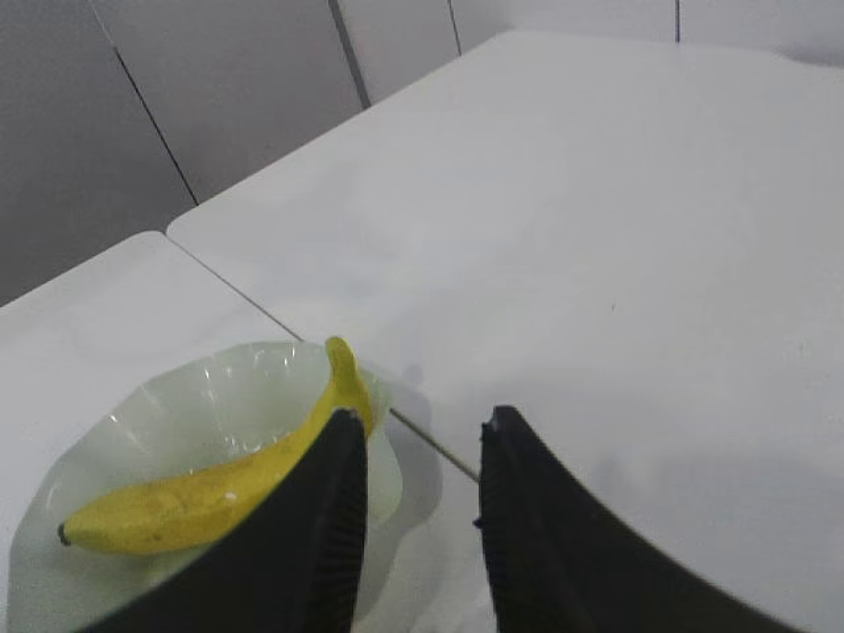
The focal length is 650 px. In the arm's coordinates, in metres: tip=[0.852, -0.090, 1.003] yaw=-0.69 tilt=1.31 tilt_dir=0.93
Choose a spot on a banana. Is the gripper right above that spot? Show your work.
Banana: pixel (199, 495)
Going straight down, the gripper lands: below the picture
Gap right in the picture ≈ -0.170 m
Gap up in the picture ≈ 0.145 m
Picture right, in the arm's axes = (cos(yaw), sin(yaw)) = (cos(-0.69), sin(-0.69)) = (0.771, -0.637)
Picture up, in the arm's axes = (-sin(yaw), cos(yaw)) = (0.637, 0.771)
Move = gap right × picture right + gap up × picture up = -0.170 × (0.771, -0.637) + 0.145 × (0.637, 0.771) = (-0.039, 0.220) m
Target = tip + move = (0.852, -0.090) + (-0.039, 0.220) = (0.813, 0.130) m
Distance to move = √((-0.039)² + 0.220²) = 0.223 m
Lined up (within 0.02 m)? 0.223 ≥ 0.02, so no
